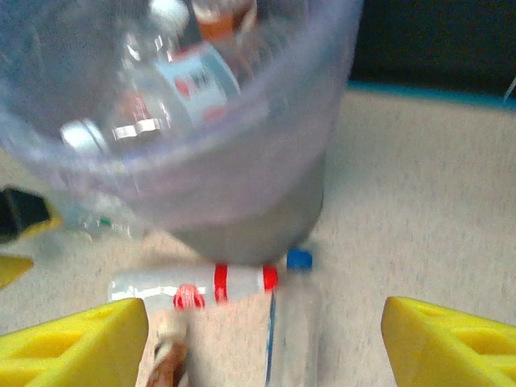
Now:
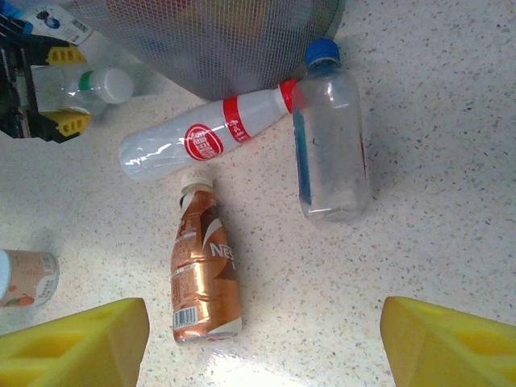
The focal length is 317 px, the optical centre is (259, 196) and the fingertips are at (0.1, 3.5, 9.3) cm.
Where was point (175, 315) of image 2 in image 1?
out of view
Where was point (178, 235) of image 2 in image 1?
[150, 384]
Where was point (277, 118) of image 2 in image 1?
[254, 292]
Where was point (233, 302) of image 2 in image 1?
out of view
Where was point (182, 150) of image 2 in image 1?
[169, 299]
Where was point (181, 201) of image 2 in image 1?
[157, 348]
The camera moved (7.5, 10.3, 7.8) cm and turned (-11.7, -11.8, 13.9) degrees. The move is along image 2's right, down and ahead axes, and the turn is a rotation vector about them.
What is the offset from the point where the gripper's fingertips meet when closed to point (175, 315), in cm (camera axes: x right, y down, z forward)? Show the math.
In image 1: out of view, so can't triangulate
Depth by eye ≈ 26.0 cm
Right of the camera = (x − centre x) × depth ÷ focal length = (175 − 259) × 26.0 ÷ 317 = -6.9 cm
Down from the camera = (y − centre y) × depth ÷ focal length = (315 − 196) × 26.0 ÷ 317 = 9.8 cm
From the fingertips = (right, down, depth) − fingertips = (-6.9, 9.8, 26.0) − (0.1, 3.5, 9.3) = (-7.0, 6.3, 16.7) cm
Between the fingers? no
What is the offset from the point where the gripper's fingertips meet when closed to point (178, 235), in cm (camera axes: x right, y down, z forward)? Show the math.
In image 1: (150, 384)
Lens distortion: small
Corrected for the turn = (150, 384) rotated by (11.7, 11.8, -13.9) degrees = (260, 311)
Parallax in x = 260 − 178 = 82 px
Pixels from centre = 260 − 259 = 1 px
Depth = (focal length × move right − pixels from centre × move ahead) ÷ parallax = (317 × 7.5 − 1 × 7.8) ÷ 82 = (2377.5 − 7.8) ÷ 82 = 2369.7 ÷ 82 = 28.9 cm
Right of the camera = (x − centre x) × depth ÷ focal length = (178 − 259) × 28.9 ÷ 317 = -7.4 cm
Down from the camera = (y − centre y) × depth ÷ focal length = (235 − 196) × 28.9 ÷ 317 = 3.6 cm
From the fingertips = (right, down, depth) − fingertips = (-7.4, 3.6, 28.9) − (0.1, 3.5, 9.3) = (-7.5, 0.1, 19.6) cm
Between the fingers? no
